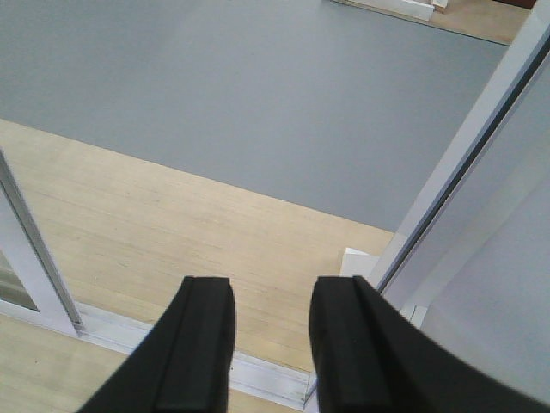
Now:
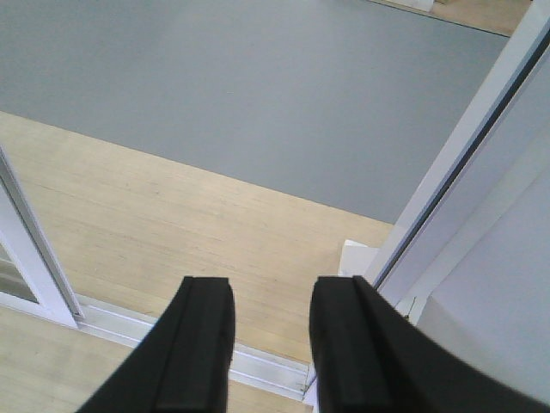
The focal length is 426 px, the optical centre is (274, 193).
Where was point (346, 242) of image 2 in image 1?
[347, 250]
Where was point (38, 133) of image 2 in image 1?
[39, 141]
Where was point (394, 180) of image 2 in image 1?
[394, 188]
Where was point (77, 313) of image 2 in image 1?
[77, 321]
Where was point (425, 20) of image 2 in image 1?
[425, 29]
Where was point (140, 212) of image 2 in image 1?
[141, 220]
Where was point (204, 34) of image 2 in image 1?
[205, 43]
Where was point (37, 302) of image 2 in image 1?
[37, 310]
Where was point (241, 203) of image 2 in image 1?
[242, 211]
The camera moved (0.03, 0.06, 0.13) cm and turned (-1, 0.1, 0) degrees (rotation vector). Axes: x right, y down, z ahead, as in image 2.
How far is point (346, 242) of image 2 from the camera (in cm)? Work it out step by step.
In image 1: (347, 250)
Lens distortion: small
With the camera's turn undone = (347, 250) rotated by (1, -0.1, 0) degrees = (346, 242)
Shift in x = 346 − 346 = 0 px, too small to triangulate
Depth by eye ≈ 128.4 cm
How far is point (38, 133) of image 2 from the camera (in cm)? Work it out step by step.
In image 1: (39, 141)
Lens distortion: small
With the camera's turn undone = (39, 141) rotated by (1, -0.1, 0) degrees = (37, 133)
Shift in x = 37 − 38 = -1 px, too small to triangulate
Depth by eye ≈ 140.5 cm
